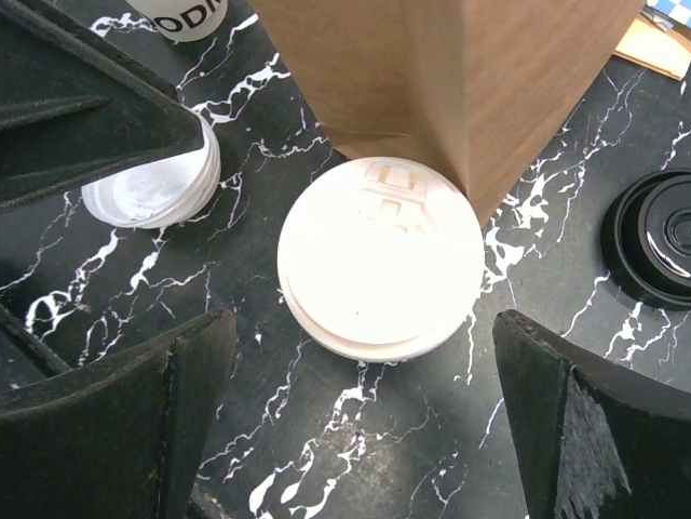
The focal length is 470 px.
1. Which is nearer to the fingertips of the gripper, the black lid near (681, 229) or the white sip lid near (379, 254)? Answer in a sentence.
My pick is the white sip lid.
